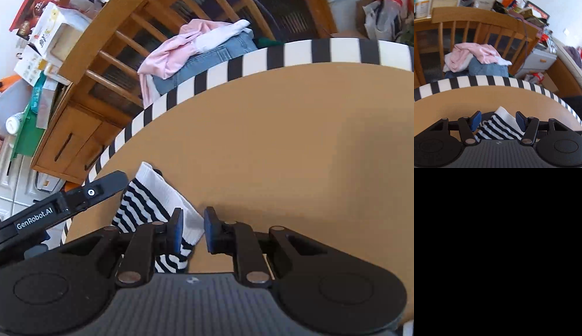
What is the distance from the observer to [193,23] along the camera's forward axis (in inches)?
14.90

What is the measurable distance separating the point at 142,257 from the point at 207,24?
44.2 centimetres

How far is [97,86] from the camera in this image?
1.828 ft

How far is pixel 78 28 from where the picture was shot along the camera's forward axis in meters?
0.375

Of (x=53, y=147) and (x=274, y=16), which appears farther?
(x=53, y=147)

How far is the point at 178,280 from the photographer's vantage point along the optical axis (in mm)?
55

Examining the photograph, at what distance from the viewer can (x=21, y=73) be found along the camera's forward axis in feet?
1.662

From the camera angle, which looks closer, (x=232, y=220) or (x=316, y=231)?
(x=316, y=231)

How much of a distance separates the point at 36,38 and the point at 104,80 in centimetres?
26.3

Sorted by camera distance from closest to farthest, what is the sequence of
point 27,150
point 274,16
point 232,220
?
point 232,220
point 274,16
point 27,150

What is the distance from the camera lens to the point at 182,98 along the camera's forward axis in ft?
0.770

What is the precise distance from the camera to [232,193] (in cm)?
16.3

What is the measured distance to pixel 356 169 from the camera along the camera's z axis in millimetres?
111

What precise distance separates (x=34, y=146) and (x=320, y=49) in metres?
0.905

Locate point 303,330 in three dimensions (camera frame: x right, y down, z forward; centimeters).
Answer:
(2.3, 3.7, 3.5)

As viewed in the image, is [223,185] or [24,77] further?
[24,77]

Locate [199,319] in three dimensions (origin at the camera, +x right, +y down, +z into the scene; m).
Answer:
(-0.001, 0.035, 0.041)

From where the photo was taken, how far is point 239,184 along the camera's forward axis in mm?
161

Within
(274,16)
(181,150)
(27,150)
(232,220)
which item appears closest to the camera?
(232,220)

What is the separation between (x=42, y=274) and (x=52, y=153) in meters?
0.831

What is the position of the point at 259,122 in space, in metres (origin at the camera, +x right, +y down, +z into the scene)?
(0.042, -0.036, 0.166)

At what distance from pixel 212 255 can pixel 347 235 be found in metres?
0.099

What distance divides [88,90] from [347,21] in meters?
0.871
